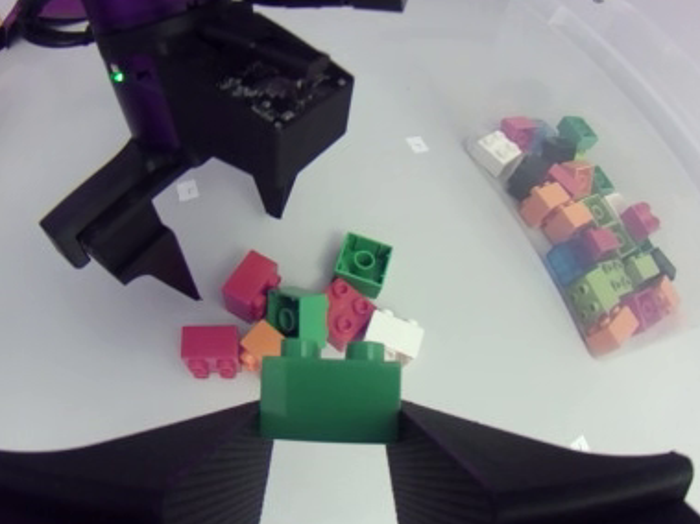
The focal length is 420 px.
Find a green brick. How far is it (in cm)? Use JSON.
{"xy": [327, 395], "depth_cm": 9.2}
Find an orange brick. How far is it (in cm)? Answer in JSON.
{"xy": [263, 340], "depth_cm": 22.5}
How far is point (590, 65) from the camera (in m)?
0.18
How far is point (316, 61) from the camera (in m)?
0.11
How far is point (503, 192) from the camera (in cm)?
32.9
